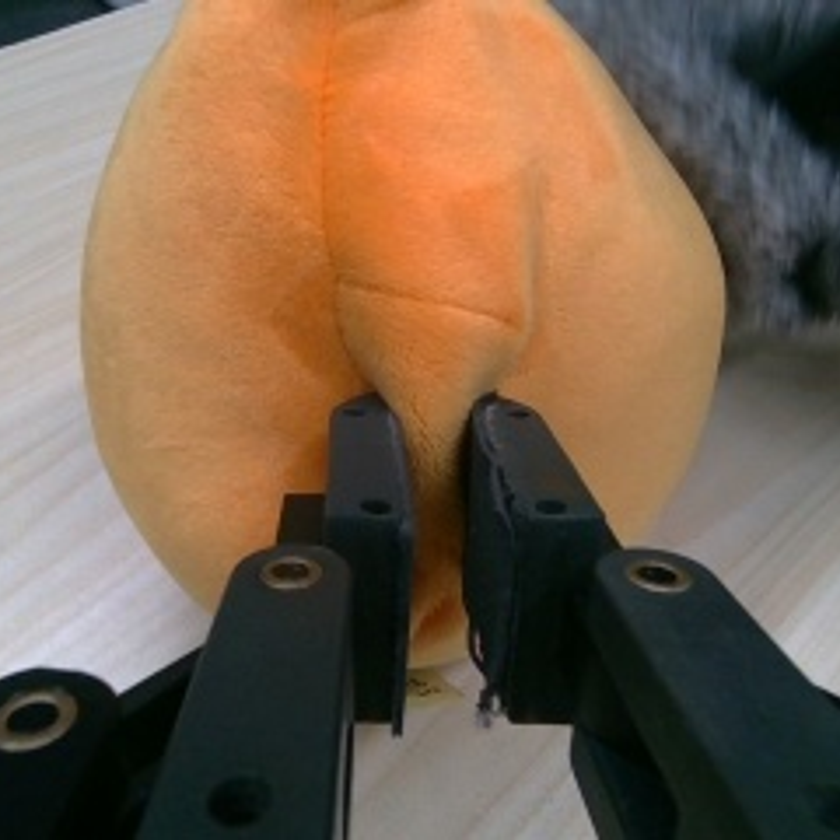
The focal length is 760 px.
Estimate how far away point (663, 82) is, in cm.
15.7
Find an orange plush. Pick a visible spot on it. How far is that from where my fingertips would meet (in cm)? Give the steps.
Where the fingertips would meet: pixel (433, 463), depth ≈ 11.2 cm
Orange plush: pixel (397, 222), depth ≈ 9.6 cm
Ahead = object depth − fingertip depth = 9.6 − 11.2 = -1.6 cm
Right of the fingertips ≈ -0.6 cm
Down from the fingertips ≈ -3.2 cm
Straight-line distance = √(ahead² + right² + down²) = √((-1.6)² + (-0.6)² + (-3.2)²) = 3.6 cm
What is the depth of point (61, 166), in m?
0.294
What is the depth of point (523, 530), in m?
0.075
